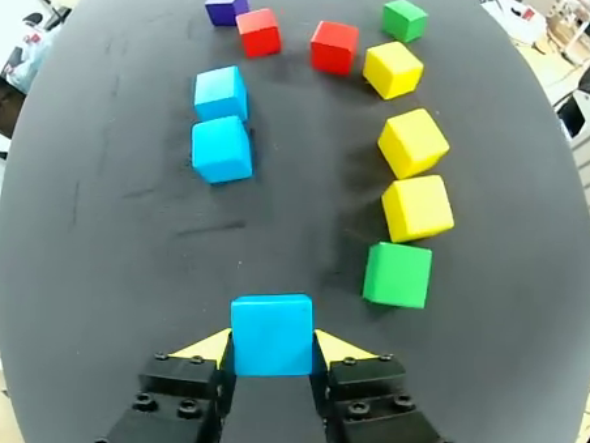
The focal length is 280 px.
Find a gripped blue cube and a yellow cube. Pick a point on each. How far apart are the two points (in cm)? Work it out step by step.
Gripped blue cube: at (273, 331), depth ≈ 10.6 cm
Yellow cube: at (418, 209), depth ≈ 13.1 cm
Offset in the image plane ≈ 9.3 cm
Depth offset = 13.1 − 10.6 = 2.5 cm
Total distance = √(offset in the image plane² + depth offset²) = √(9.3² + 2.5²) = 9.6 cm
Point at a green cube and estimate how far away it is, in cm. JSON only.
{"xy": [397, 275], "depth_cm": 12.8}
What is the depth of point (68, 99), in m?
0.232
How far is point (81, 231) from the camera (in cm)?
19.1
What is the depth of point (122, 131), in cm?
20.5
